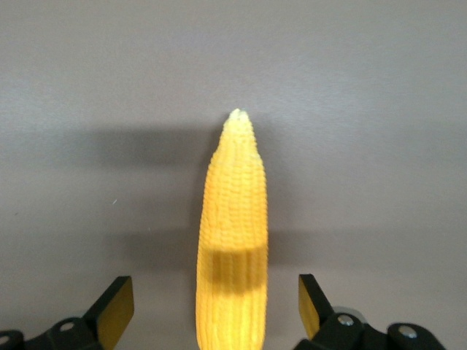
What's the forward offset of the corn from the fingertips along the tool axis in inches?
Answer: 0.4 inches.
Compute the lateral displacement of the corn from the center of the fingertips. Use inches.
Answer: Right by 0.4 inches.
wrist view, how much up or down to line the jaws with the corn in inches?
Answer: Up by 0.6 inches.
